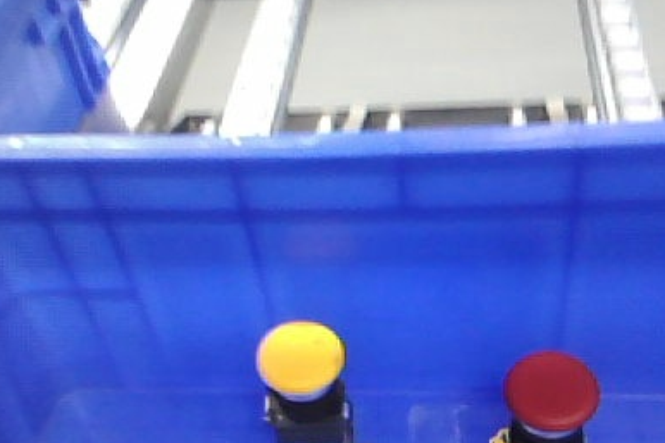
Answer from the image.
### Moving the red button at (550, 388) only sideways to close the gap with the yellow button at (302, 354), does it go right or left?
Left.

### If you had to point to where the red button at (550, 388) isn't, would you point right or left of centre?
Left.

